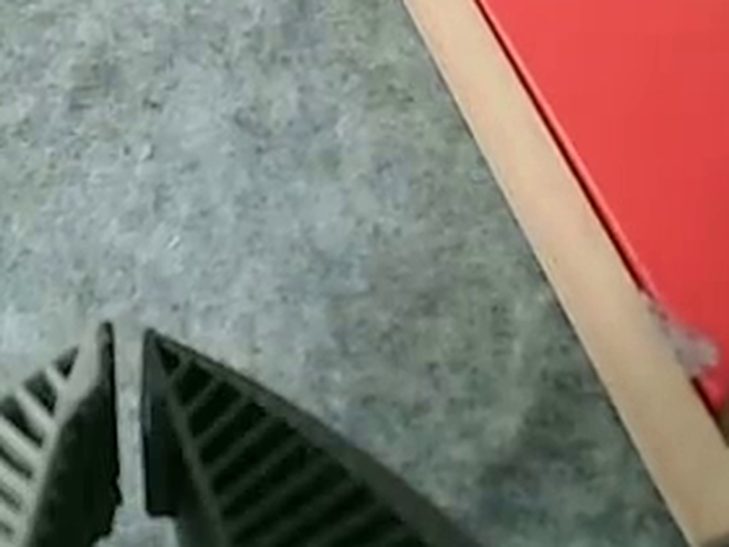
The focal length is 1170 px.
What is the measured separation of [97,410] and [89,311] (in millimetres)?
91

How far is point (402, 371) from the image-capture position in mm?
188

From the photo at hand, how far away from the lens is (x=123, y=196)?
0.692ft

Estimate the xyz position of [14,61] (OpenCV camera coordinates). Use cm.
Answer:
(-7.0, -4.3, 22.9)

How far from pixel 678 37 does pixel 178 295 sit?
92 mm

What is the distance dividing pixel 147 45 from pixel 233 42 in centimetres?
1.8

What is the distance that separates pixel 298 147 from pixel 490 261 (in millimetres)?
41

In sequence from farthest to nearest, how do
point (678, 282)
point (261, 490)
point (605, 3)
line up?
1. point (605, 3)
2. point (678, 282)
3. point (261, 490)

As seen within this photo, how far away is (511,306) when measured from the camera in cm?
18.8

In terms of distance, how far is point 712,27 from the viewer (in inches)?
7.46

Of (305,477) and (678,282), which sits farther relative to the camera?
(678,282)

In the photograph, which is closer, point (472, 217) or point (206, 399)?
point (206, 399)

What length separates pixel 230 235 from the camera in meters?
0.203

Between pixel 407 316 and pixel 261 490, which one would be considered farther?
pixel 407 316

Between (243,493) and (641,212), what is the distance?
0.096m

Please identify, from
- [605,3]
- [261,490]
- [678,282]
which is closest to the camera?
[261,490]

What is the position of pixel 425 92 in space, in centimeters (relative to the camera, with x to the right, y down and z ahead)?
(1.1, -3.2, 20.6)

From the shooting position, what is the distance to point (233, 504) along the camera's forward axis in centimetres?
10.2

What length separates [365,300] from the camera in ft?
0.634

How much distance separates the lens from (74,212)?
8.33 inches

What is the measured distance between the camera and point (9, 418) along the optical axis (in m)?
0.111

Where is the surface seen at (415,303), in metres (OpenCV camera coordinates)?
(0.008, 0.005, 0.191)

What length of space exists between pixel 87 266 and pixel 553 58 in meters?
0.088
